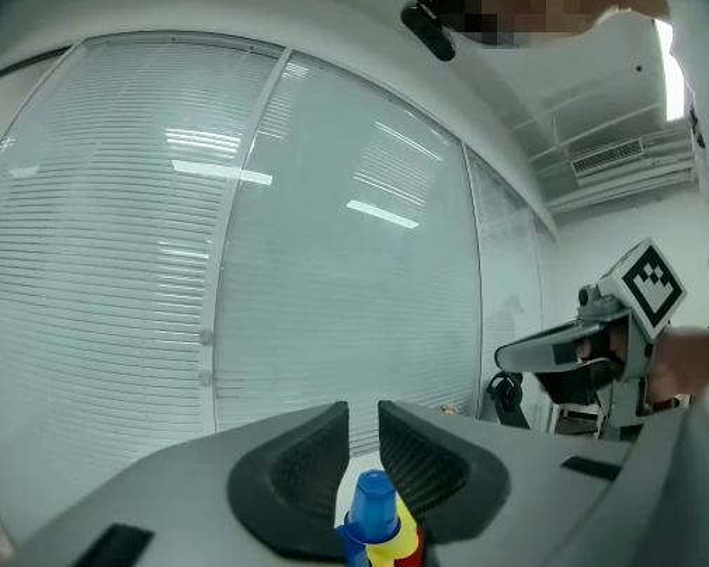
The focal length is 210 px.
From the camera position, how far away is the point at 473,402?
2.715ft

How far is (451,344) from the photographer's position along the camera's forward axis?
31.15 inches

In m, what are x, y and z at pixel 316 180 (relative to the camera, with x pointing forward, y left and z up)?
(0.624, 0.118, 0.321)

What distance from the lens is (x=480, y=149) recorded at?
1.271 metres

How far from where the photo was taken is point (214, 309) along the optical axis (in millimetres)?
436

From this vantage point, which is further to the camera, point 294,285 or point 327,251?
point 327,251

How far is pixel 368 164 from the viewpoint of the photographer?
28.82 inches

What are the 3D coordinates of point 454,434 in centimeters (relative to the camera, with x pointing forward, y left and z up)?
(6.8, -4.0, -6.0)

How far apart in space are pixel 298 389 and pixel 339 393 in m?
0.118

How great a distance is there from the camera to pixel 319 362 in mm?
539

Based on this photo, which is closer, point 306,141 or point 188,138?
point 188,138

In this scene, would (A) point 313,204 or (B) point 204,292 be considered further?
(A) point 313,204

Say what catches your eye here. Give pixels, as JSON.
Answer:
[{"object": "blue cup", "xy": [372, 501]}]

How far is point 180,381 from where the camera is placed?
1.216 feet

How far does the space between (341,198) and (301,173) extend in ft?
0.482

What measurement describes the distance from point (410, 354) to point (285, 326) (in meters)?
0.425

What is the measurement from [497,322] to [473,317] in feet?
0.792

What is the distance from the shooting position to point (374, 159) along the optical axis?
750mm
